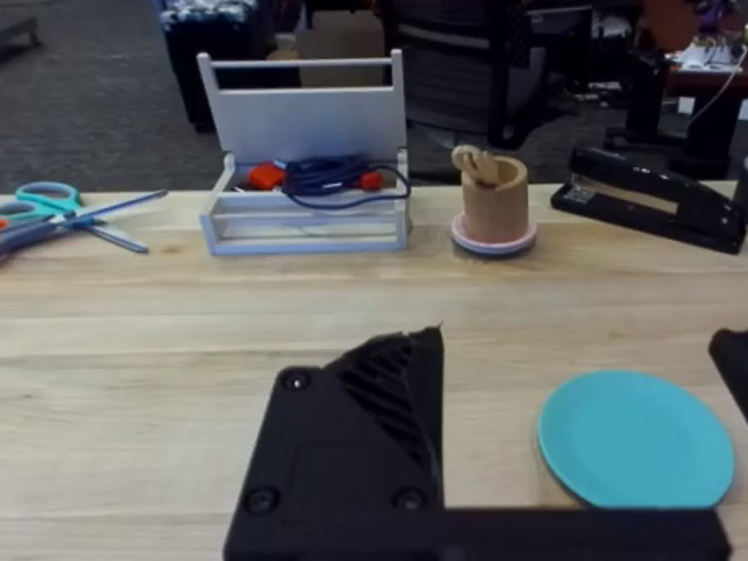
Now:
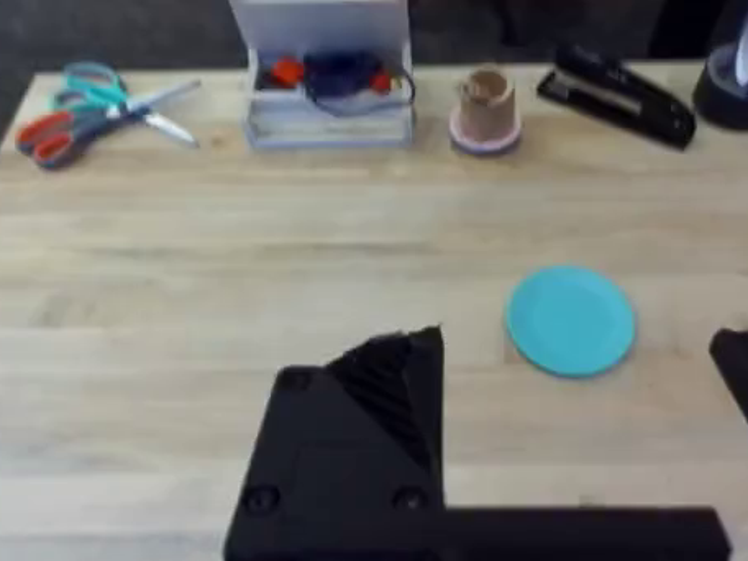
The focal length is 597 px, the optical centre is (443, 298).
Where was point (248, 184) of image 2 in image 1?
[199, 288]
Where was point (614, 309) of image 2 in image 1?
[694, 425]
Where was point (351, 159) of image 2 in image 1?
[332, 264]
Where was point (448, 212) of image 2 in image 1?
[451, 315]
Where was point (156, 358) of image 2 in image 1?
[3, 498]
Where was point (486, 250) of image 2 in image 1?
[502, 356]
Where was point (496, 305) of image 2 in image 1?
[521, 423]
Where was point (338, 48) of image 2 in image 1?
[326, 154]
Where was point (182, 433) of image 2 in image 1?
out of view
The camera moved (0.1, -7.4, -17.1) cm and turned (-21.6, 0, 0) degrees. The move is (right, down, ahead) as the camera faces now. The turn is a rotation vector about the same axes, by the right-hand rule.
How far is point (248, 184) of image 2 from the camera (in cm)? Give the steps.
Same point in image 1: (199, 288)
Lens distortion: small
With the camera's turn undone = (199, 288) rotated by (21.6, 0, 0) degrees = (179, 50)
Disparity in y = 50 - 184 = -134 px
Pixels from centre = 50 - 298 = -248 px
Depth = (focal length · move down - pixels from centre · move ahead) / disparity = (597 · (-7.4) - (-248) · (-17.1)) / (-134) = (-4417.8 - 4240.8) / (-134) = -8658.6 / (-134) = 64.6 cm
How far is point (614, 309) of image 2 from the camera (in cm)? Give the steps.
Same point in image 1: (694, 425)
Lens distortion: small
With the camera's turn undone = (694, 425) rotated by (21.6, 0, 0) degrees = (692, 197)
Disparity in y = 197 - 309 = -112 px
Pixels from centre = 197 - 298 = -101 px
Depth = (focal length · move down - pixels from centre · move ahead) / disparity = (597 · (-7.4) - (-101) · (-17.1)) / (-112) = (-4417.8 - 1727.1) / (-112) = -6144.9 / (-112) = 54.9 cm
